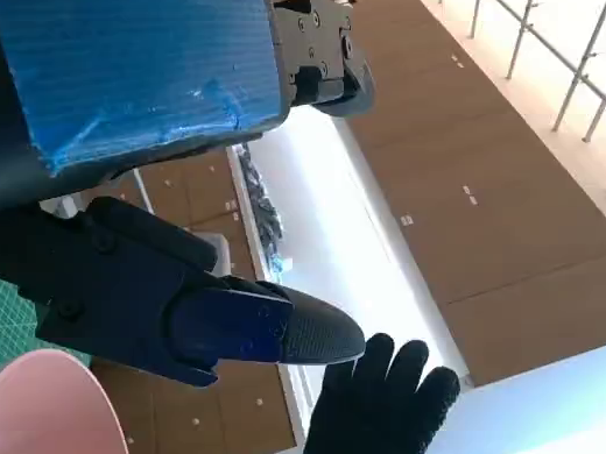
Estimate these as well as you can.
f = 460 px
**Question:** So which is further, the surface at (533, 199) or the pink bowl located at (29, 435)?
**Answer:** the surface at (533, 199)

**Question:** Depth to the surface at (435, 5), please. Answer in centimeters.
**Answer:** around 397.4 centimeters

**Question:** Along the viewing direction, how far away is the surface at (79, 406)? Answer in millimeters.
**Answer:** around 320 millimeters

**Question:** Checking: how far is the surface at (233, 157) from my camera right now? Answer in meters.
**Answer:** around 2.673 meters

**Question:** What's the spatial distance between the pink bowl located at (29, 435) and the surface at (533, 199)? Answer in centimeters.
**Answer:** around 218.2 centimeters

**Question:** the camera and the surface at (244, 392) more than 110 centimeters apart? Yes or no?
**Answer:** yes

